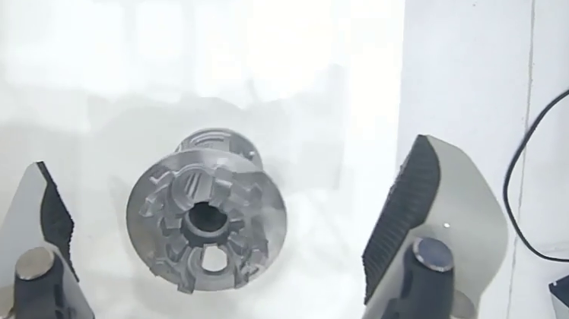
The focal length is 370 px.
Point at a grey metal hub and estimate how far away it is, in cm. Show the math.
Position in the image: (207, 222)
Endpoints: (147, 266), (265, 172)
Span in pixels = √((265 − 147)² + (266 − 172)²) = 151 px
Physical span ≈ 5.3 cm
Distance from the camera = focal length × physical span ÷ span in pixels = 370 × 5.3 ÷ 151 = 13.0 cm
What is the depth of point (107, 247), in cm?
19.8
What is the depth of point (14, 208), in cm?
10.0
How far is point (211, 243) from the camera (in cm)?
12.5
